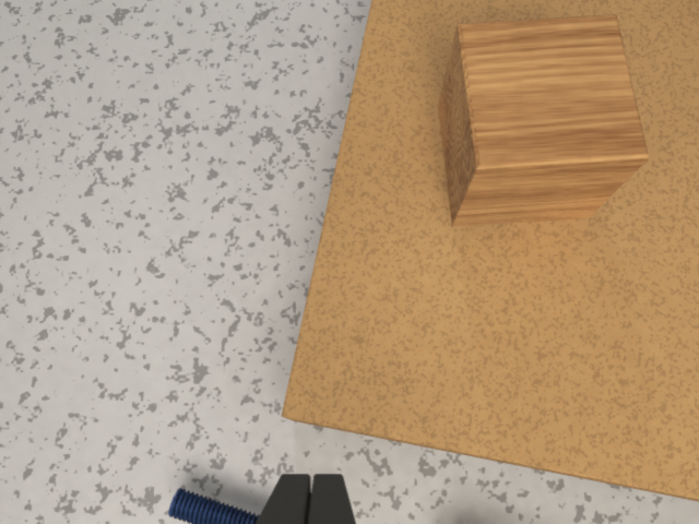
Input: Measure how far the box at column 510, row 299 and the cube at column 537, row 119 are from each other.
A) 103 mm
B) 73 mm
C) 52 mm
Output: B)
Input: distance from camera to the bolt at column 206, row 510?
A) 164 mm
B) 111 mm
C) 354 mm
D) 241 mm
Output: D)
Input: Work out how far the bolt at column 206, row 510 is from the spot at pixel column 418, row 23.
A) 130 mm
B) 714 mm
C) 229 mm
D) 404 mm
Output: C)
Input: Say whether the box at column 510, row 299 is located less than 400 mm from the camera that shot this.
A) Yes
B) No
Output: A)
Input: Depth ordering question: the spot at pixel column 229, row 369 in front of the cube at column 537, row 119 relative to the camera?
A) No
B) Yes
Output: A)
